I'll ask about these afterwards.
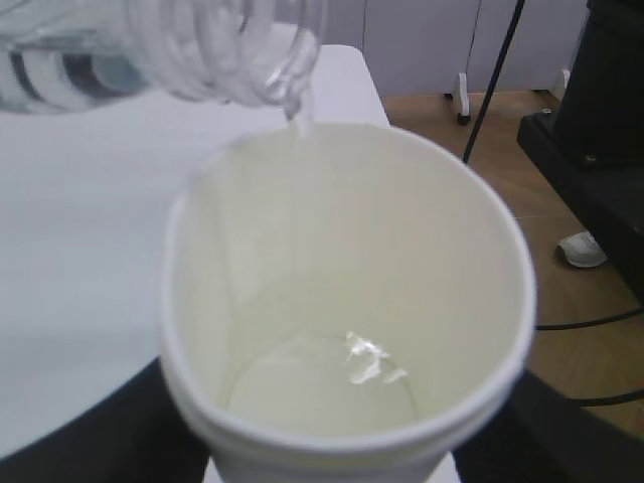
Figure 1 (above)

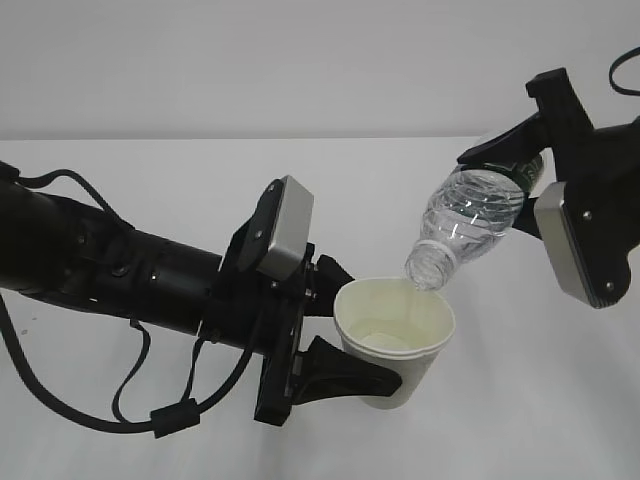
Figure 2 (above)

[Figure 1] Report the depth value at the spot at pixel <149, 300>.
30.7 cm
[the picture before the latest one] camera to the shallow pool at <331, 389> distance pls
13.8 cm
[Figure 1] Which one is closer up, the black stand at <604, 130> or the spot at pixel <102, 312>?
The spot at pixel <102, 312>
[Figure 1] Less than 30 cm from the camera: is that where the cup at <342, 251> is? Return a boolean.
True
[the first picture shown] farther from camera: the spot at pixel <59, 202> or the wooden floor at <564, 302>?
The wooden floor at <564, 302>
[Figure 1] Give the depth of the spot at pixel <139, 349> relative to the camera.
28.0 cm
